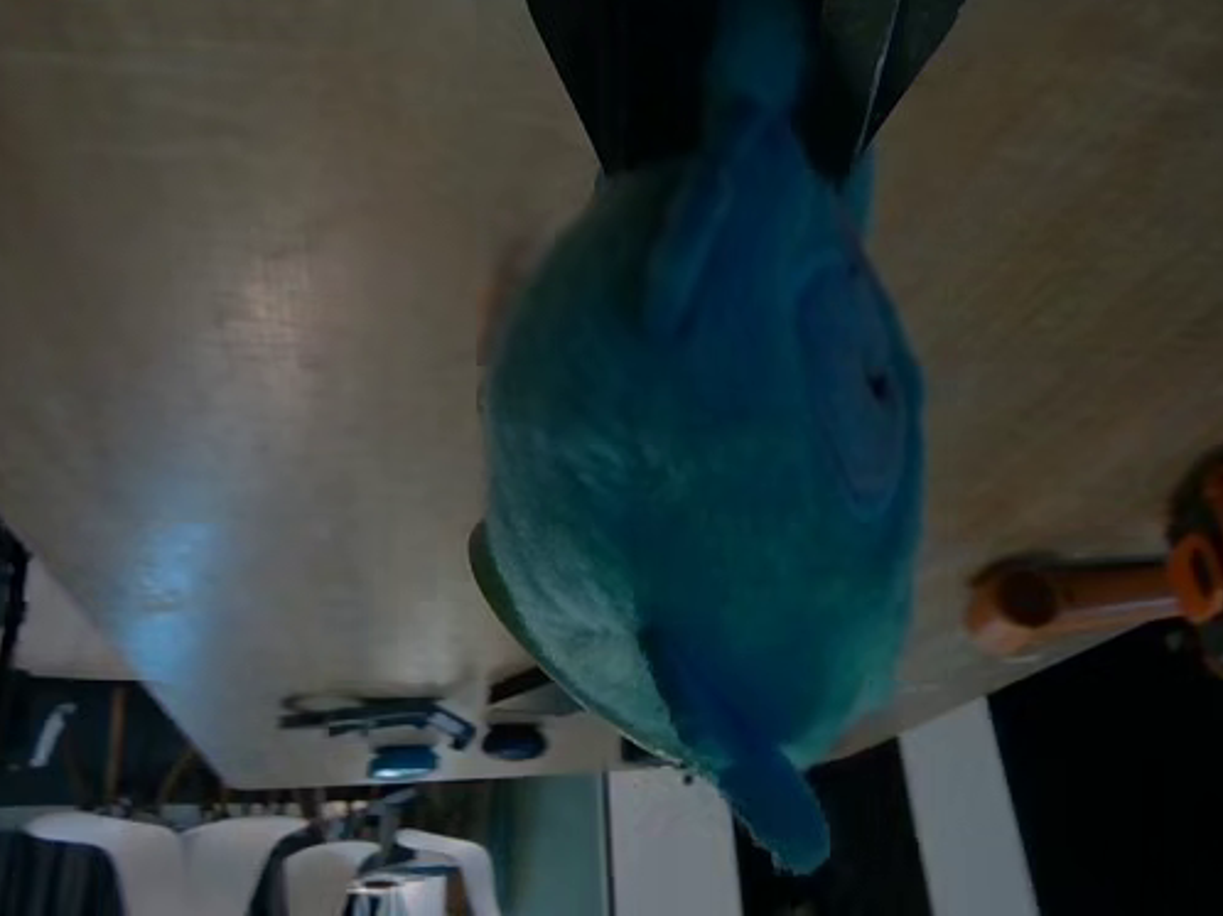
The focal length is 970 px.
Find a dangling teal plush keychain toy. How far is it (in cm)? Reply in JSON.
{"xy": [696, 541], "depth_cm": 7.1}
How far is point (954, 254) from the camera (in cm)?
27.8
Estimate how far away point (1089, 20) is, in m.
0.212
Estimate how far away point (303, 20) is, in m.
0.193
